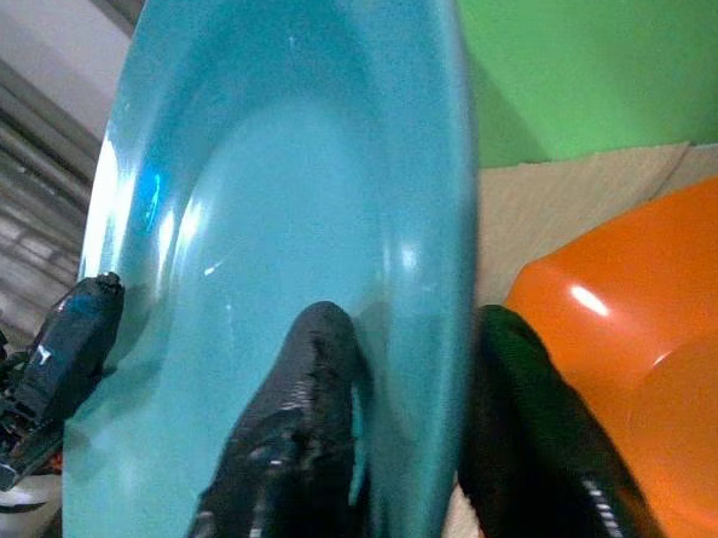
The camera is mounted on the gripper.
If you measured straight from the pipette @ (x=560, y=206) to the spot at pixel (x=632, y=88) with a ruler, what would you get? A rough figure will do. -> not in view
Does the photo show an orange plate? Write 1 for yes and 0 for no. -> 1
